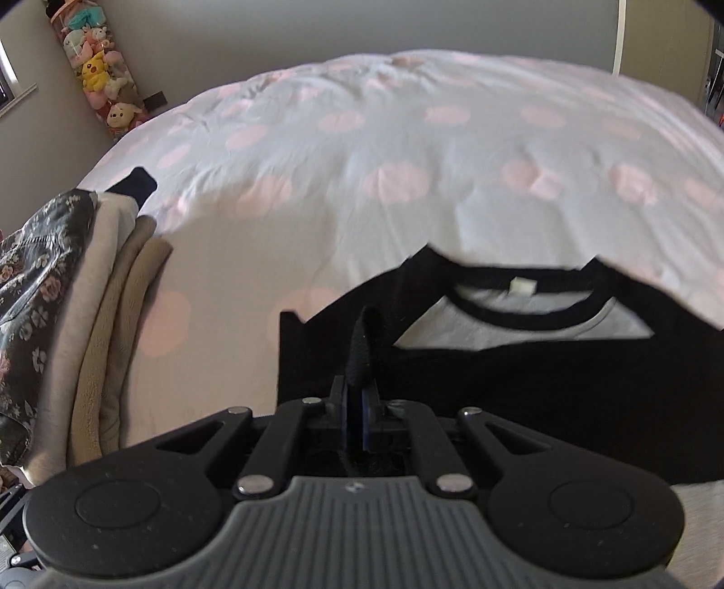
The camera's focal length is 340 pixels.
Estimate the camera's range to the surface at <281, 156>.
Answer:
16.0 inches.
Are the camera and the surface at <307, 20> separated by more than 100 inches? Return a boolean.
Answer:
False
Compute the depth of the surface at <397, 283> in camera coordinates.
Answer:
10.0 inches.
